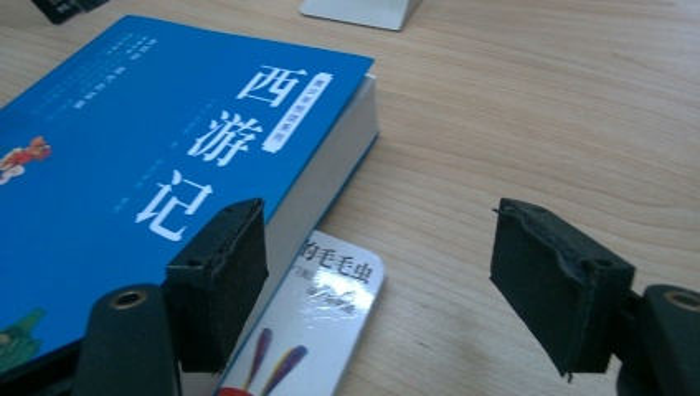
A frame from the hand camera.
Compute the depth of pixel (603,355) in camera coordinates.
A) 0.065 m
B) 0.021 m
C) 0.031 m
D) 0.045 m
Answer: A) 0.065 m
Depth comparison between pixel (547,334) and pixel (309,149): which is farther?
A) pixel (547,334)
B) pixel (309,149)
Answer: B) pixel (309,149)
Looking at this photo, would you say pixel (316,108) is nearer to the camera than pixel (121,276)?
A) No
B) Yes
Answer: A) No
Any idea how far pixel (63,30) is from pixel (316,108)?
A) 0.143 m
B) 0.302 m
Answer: B) 0.302 m
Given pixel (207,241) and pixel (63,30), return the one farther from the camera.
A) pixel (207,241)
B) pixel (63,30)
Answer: B) pixel (63,30)
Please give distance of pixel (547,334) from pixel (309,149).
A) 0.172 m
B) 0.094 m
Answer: B) 0.094 m
